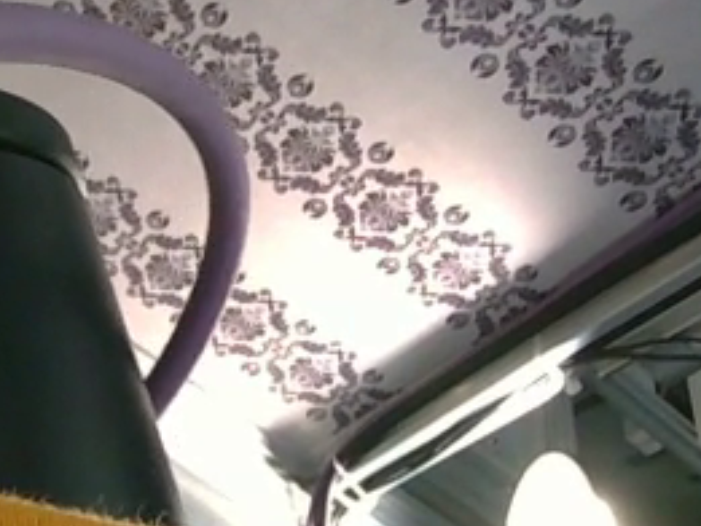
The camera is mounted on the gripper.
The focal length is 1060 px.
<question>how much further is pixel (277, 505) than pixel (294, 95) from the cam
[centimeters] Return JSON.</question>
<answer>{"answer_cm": 15.9}</answer>
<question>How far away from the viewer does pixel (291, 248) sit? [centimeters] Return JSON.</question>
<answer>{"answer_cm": 63.5}</answer>
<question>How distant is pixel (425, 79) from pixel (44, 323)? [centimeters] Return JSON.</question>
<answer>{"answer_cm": 42.9}</answer>
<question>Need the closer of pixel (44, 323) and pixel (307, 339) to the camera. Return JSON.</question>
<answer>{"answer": "pixel (44, 323)"}</answer>
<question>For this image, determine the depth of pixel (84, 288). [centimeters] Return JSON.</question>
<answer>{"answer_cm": 15.7}</answer>
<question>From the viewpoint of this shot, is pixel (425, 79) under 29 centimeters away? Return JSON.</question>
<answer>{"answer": false}</answer>
